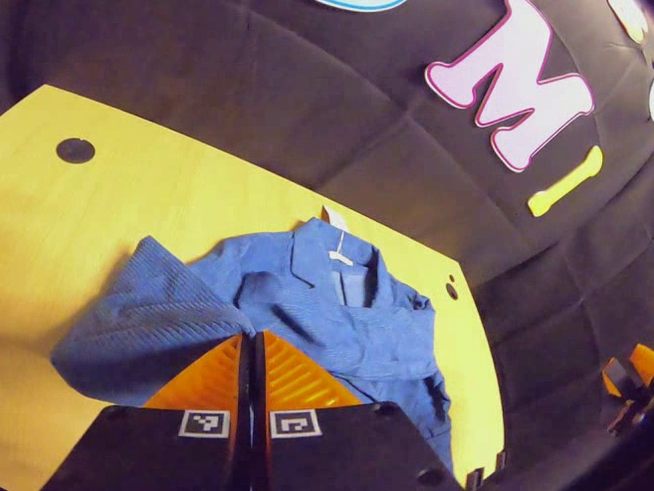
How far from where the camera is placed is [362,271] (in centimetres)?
55.7

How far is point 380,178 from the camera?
641 mm

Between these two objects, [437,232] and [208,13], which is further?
[437,232]

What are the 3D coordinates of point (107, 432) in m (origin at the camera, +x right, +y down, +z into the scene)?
(-0.053, 0.059, 0.056)

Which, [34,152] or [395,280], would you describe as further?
[395,280]

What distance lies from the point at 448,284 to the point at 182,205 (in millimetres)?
658

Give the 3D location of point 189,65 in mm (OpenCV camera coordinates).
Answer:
(-196, -316, 382)

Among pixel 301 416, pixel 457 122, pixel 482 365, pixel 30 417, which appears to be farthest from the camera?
pixel 482 365

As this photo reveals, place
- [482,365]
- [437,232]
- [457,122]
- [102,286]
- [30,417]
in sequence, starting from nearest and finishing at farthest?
[30,417]
[102,286]
[457,122]
[482,365]
[437,232]

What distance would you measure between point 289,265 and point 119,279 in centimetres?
24.3

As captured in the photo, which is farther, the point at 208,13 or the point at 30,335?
the point at 208,13

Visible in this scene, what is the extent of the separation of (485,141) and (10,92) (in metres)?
0.956

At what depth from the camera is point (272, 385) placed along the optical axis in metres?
0.100

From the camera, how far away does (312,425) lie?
7.5 cm

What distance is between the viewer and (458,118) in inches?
20.27

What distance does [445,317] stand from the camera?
661 mm

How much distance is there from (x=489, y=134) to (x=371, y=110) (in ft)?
0.835

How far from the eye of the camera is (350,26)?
1.191 ft

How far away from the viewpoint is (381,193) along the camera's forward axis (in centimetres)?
68.0

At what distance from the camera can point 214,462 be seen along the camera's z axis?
0.184ft

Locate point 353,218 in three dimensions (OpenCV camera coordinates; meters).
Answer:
(0.059, -0.064, 0.684)

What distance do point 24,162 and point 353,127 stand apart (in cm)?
53.1

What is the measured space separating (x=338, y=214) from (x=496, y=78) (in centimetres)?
44.0
